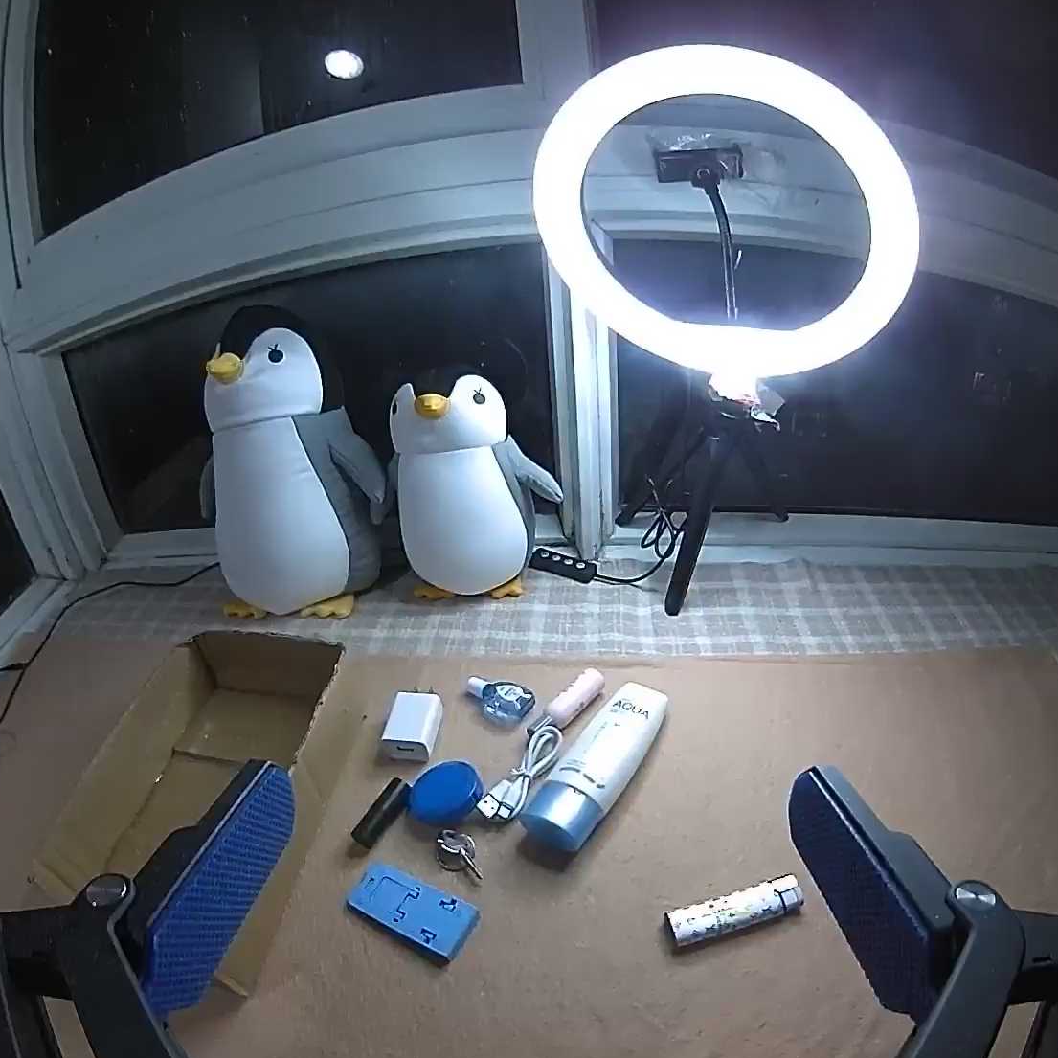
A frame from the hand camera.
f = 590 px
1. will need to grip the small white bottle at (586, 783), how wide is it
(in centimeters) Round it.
Looks like 4 cm.
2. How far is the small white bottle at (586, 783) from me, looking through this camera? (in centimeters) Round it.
It's 35 cm away.
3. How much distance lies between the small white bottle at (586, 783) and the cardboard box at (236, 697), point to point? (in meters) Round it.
About 0.31 m, straight-line.
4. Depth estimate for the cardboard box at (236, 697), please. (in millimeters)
Maybe 460 mm.
